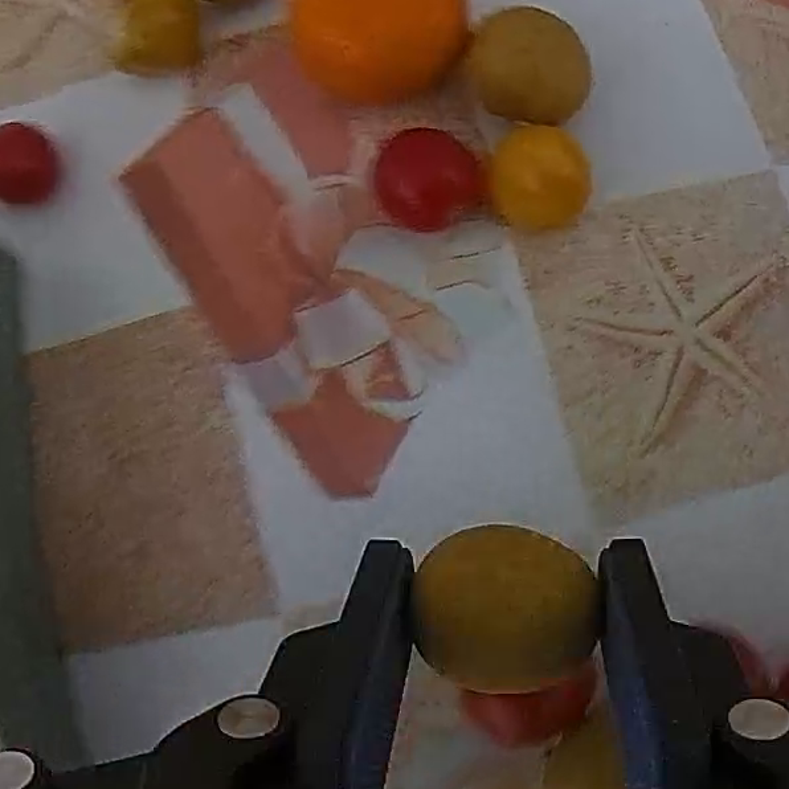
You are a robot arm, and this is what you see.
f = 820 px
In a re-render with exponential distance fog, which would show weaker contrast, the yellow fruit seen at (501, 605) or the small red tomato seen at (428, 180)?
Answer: the small red tomato
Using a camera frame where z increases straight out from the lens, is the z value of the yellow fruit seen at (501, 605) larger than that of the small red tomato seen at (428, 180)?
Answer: no
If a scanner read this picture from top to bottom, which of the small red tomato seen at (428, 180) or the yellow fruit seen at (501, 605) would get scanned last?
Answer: the yellow fruit
